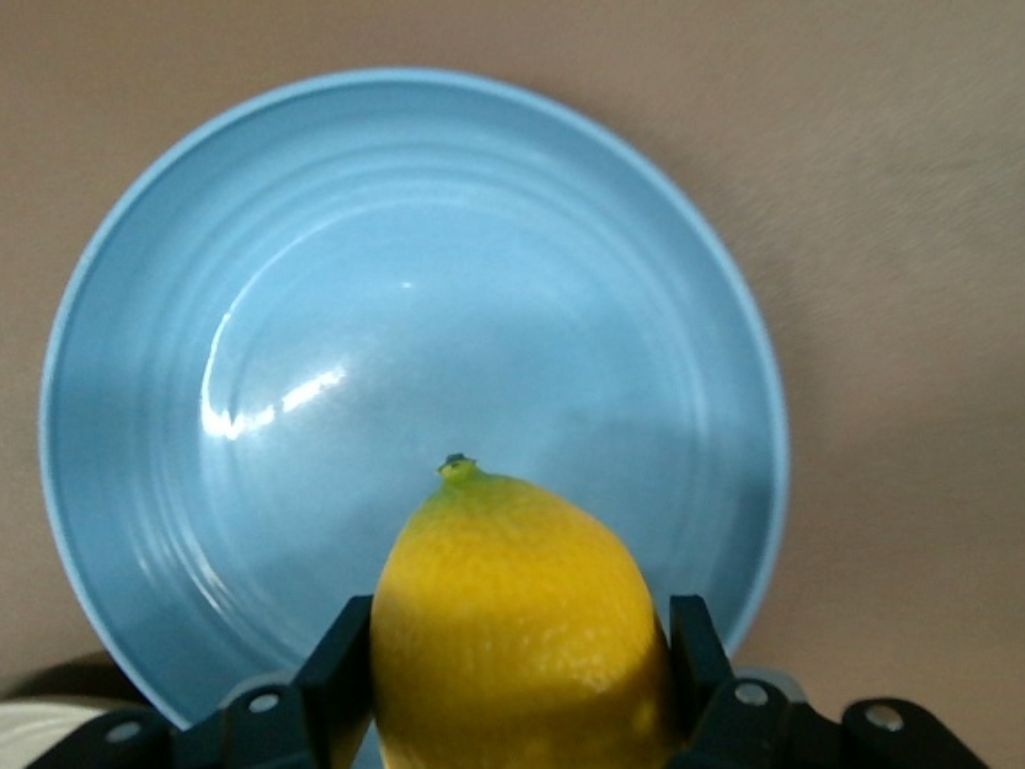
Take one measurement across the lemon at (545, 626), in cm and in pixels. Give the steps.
Actual size: about 5.6 cm
Edge pixels: (372, 626), (659, 626)
Apparent size = 659 - 372 = 287 px
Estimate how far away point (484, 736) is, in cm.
11.4
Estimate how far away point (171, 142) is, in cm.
20.1
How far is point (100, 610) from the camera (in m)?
0.186
